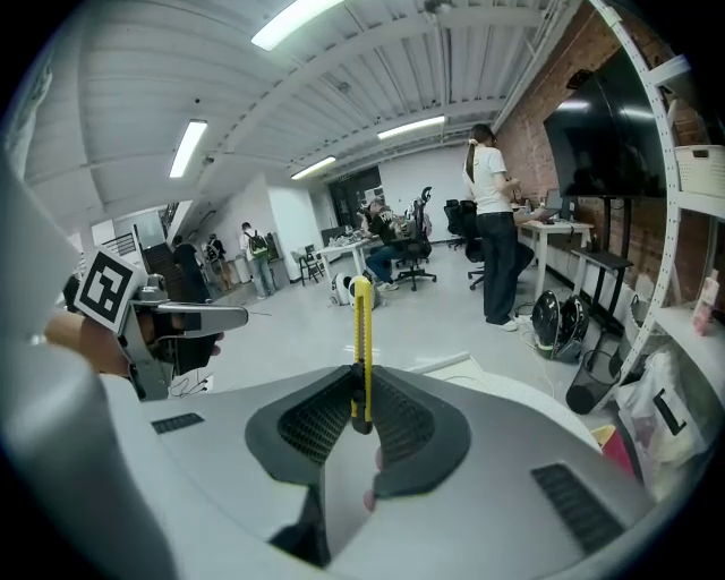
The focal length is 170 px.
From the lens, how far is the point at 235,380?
4.265 ft

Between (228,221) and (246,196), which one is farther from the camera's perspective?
(228,221)

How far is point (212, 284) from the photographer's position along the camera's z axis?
13.281ft

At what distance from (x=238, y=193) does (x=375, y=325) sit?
5042 millimetres

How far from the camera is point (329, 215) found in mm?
5145

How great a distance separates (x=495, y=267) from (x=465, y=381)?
1.43m

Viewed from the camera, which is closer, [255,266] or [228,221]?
[255,266]

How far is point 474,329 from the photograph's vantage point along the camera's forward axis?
4.292 ft

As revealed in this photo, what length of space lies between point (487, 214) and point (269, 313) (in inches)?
124.35

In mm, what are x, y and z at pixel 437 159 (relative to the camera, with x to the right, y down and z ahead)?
(1899, -3417, 3684)

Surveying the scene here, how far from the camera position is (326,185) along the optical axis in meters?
5.00

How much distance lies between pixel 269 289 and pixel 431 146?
5.17 meters

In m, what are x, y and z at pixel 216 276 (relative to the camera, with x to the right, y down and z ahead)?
(-4.263, -0.355, 4.040)

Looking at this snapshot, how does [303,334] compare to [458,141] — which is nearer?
[303,334]

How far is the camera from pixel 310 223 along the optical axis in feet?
14.76

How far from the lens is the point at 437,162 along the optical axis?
12.201 ft

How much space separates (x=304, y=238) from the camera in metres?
4.31
